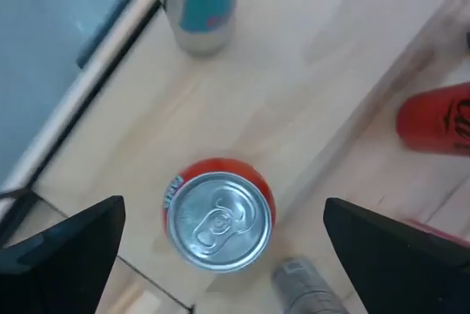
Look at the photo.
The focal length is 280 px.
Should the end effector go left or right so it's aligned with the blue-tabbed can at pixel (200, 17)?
Hmm, left.

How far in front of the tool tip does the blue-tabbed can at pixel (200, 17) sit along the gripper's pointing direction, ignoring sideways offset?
92 mm forward.

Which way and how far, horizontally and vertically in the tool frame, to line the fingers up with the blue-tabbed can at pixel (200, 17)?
It's 10 mm left and 78 mm up.

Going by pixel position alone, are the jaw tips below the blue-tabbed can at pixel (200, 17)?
Yes.

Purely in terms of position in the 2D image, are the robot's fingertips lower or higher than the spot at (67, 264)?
The robot's fingertips are higher in the 2D image.

